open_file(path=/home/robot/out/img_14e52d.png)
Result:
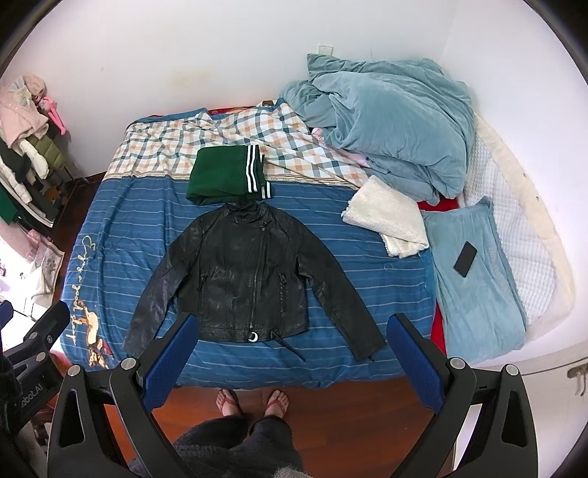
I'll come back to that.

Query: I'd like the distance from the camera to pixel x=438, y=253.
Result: In this image, the depth of pixel x=438, y=253 is roughly 72.2 cm.
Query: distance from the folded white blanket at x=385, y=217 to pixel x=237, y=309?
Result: The distance of the folded white blanket at x=385, y=217 from pixel x=237, y=309 is about 57.5 cm.
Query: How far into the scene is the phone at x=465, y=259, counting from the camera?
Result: From the lens, the phone at x=465, y=259 is about 67.1 cm away.
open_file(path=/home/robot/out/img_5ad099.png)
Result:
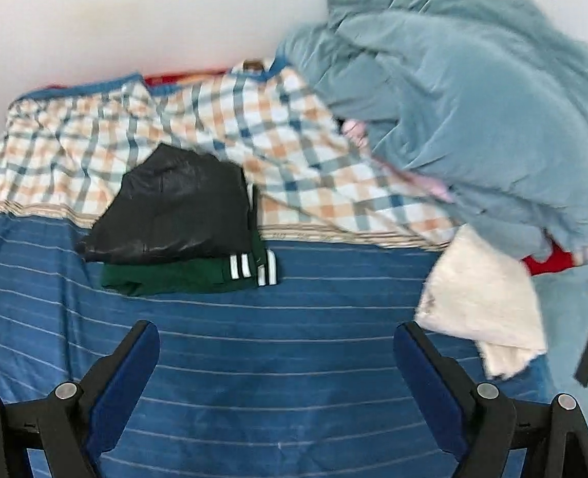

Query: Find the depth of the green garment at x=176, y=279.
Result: Looking through the camera, the green garment at x=176, y=279 is about 55.2 cm away.
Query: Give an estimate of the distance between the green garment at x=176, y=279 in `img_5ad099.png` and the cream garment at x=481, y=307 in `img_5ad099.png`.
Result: The vector from the green garment at x=176, y=279 in `img_5ad099.png` to the cream garment at x=481, y=307 in `img_5ad099.png` has a length of 61.0 cm.
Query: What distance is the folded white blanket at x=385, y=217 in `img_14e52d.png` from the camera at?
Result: The folded white blanket at x=385, y=217 in `img_14e52d.png` lies at roughly 74.9 cm from the camera.
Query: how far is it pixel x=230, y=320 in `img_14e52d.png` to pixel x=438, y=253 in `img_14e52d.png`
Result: The real-world distance between pixel x=230, y=320 in `img_14e52d.png` and pixel x=438, y=253 in `img_14e52d.png` is approximately 74.8 cm.
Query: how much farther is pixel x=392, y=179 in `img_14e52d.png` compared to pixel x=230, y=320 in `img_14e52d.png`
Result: Pixel x=392, y=179 in `img_14e52d.png` sits deeper in the scene than pixel x=230, y=320 in `img_14e52d.png`, by 27.3 cm.
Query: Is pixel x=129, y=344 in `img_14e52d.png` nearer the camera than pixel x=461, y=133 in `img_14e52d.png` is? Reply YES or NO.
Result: YES
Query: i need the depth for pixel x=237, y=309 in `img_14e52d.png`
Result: The estimated depth of pixel x=237, y=309 in `img_14e52d.png` from the camera is 60.3 cm.
